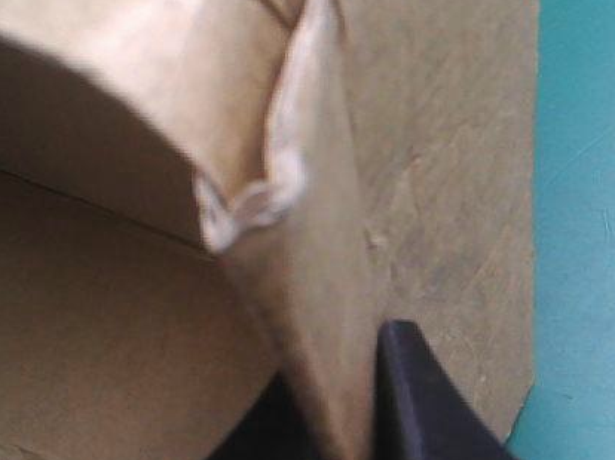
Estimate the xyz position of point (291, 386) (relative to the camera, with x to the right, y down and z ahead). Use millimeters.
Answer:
(-2, 18, 84)

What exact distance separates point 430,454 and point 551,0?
0.266m

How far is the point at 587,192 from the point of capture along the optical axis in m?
0.251

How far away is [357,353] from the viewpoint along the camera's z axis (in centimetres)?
9.5

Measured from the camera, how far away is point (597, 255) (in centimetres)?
24.0

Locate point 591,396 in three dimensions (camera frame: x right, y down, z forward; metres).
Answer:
(0.085, 0.050, 0.220)

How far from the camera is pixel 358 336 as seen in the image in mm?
96

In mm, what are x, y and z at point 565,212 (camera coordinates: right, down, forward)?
(89, -6, 251)

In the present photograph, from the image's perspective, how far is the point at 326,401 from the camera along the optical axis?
0.086 metres

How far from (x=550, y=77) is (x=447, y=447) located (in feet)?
0.753

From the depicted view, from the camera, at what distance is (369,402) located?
0.100m

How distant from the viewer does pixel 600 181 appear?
0.827 feet

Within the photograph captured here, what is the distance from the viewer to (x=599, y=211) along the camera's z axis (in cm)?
24.7

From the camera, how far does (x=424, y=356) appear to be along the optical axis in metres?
0.105
